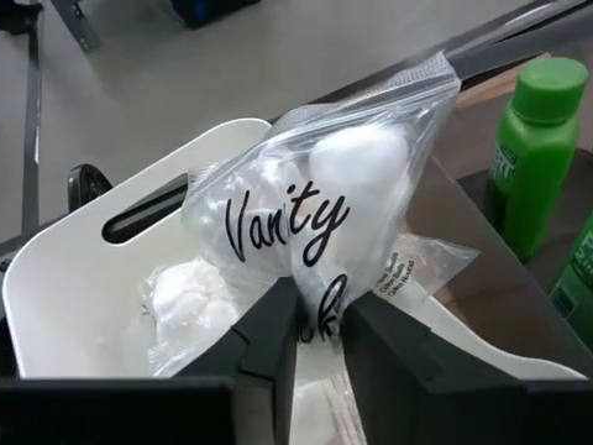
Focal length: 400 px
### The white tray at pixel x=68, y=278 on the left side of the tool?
Yes

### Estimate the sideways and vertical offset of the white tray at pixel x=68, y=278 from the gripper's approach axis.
You'd move 0.110 m to the left and 0.031 m down.

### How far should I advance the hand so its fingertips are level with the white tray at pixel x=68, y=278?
0.070 m in the pointing direction.

